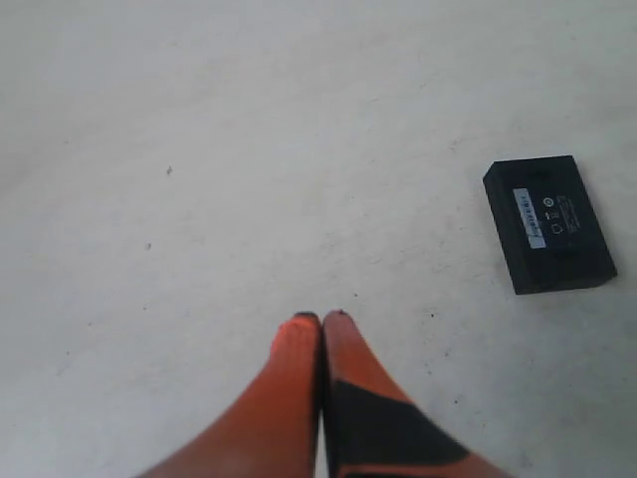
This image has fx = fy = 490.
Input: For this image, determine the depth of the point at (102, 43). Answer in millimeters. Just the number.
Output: 381
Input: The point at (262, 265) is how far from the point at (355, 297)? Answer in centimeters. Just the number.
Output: 6.1
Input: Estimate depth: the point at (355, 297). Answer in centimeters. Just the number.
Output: 29.9
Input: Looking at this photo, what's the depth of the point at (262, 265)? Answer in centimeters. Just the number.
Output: 30.7
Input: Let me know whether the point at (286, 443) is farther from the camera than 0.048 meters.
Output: Yep.
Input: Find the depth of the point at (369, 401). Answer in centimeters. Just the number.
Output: 7.8
